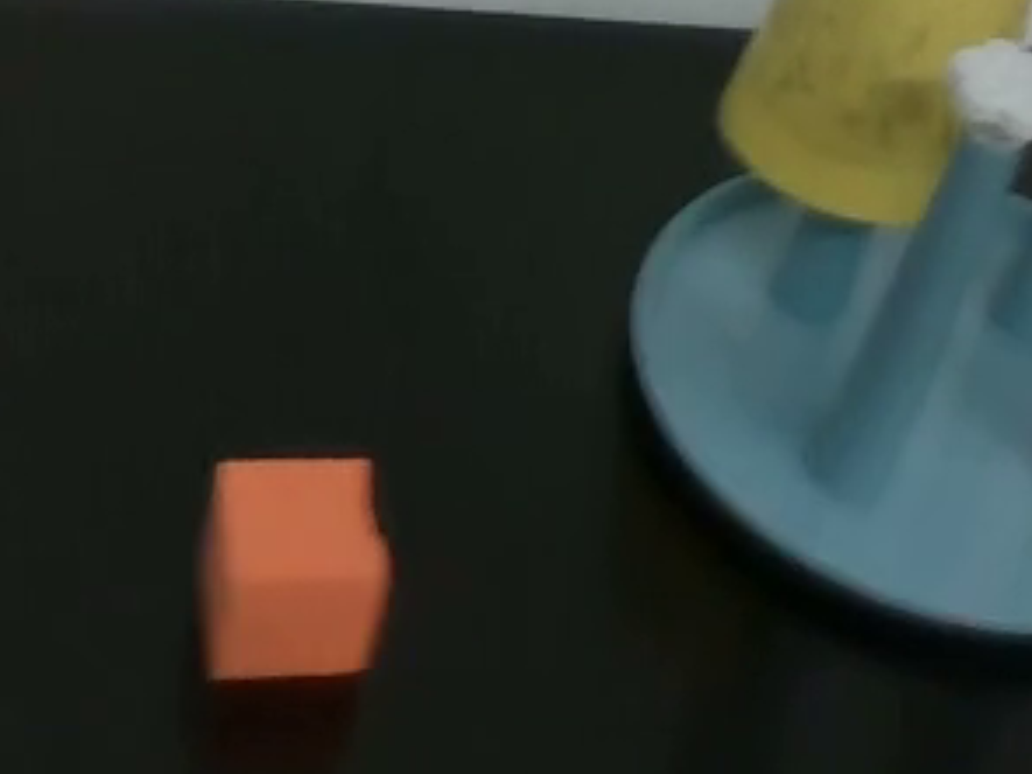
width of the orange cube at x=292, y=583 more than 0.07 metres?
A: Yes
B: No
B: No
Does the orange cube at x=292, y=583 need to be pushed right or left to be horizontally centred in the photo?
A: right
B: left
A: right
